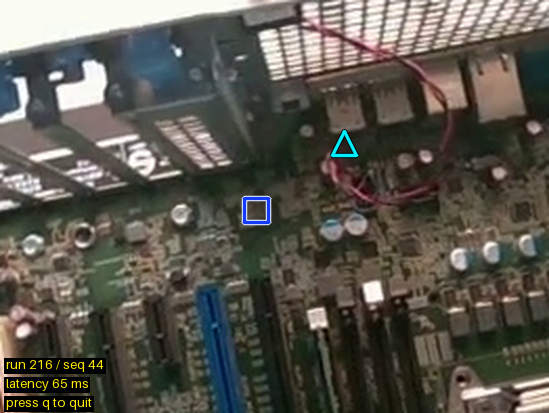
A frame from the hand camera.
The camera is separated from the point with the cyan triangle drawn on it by 31.9 cm.
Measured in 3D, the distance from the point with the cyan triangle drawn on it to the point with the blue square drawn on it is 4.3 cm.
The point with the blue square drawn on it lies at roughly 32.2 cm from the camera.
